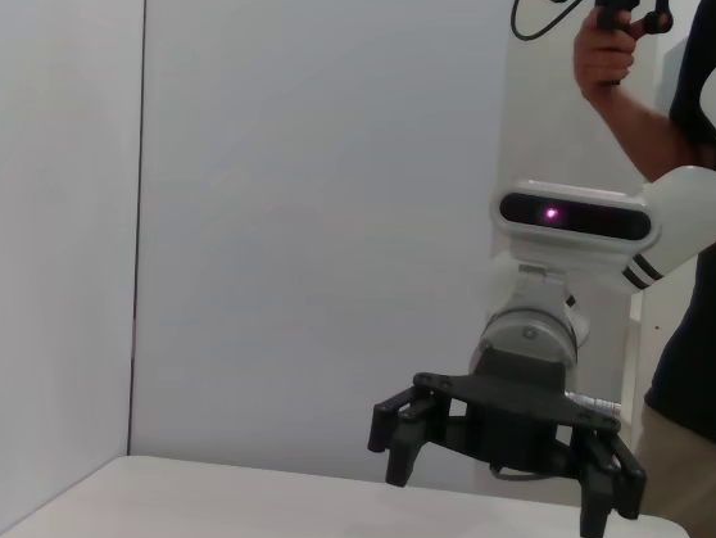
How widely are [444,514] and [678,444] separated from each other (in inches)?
15.58

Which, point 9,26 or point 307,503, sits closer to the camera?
point 9,26

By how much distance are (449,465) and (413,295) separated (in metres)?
0.18

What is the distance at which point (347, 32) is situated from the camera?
2.573 feet

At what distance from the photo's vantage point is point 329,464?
2.766ft

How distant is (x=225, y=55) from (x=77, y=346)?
0.32 m

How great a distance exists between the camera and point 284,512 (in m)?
0.73

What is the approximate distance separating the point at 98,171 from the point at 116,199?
1.63 inches

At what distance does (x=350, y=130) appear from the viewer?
0.79m

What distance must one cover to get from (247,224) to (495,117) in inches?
10.84

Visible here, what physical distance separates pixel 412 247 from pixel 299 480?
268 mm

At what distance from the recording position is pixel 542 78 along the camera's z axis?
1647 mm

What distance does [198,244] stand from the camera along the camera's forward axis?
815 millimetres

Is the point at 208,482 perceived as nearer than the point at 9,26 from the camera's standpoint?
No

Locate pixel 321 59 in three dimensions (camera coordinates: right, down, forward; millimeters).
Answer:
(-37, -211, 788)

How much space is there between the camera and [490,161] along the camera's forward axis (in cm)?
78.7

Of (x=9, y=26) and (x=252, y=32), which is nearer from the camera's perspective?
(x=9, y=26)

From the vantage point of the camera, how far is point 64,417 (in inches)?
28.55

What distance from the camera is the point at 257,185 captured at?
31.70 inches

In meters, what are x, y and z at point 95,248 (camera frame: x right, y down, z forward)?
(-0.250, -0.020, 0.749)

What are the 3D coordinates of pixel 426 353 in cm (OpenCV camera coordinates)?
(7.2, 8.9, 81.9)
